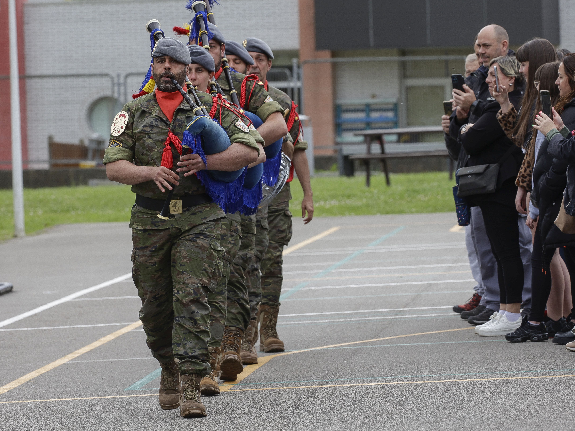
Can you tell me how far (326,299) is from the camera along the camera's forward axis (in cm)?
2009

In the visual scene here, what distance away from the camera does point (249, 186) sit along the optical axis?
12.2 meters

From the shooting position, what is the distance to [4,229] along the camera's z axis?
37198mm

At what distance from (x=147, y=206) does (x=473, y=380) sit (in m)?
2.42

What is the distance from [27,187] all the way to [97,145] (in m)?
2.49

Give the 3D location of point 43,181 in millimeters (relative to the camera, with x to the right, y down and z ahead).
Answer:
(-6908, -962, 54952)

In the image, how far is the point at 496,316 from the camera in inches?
614

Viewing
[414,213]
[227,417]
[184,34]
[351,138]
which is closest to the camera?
[227,417]

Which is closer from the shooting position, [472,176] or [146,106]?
[146,106]

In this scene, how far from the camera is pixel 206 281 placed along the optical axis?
1130cm

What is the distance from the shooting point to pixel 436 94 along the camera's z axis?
55715mm

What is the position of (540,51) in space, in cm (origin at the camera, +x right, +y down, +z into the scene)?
(199, -129, 1528)

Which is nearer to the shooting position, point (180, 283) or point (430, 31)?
point (180, 283)

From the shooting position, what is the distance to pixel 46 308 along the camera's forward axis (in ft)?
67.6

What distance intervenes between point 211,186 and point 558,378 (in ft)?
8.16

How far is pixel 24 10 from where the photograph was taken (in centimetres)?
6403

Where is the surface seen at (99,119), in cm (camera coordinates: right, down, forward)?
(-562, -286, 5795)

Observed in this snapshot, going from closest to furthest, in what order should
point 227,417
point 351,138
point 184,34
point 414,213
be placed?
point 227,417
point 184,34
point 414,213
point 351,138

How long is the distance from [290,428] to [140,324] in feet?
24.9

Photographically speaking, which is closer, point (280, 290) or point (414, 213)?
point (280, 290)

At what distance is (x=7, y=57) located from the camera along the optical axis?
207ft

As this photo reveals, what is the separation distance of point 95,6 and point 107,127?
21.5ft

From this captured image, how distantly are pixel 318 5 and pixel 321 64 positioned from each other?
70.9 inches
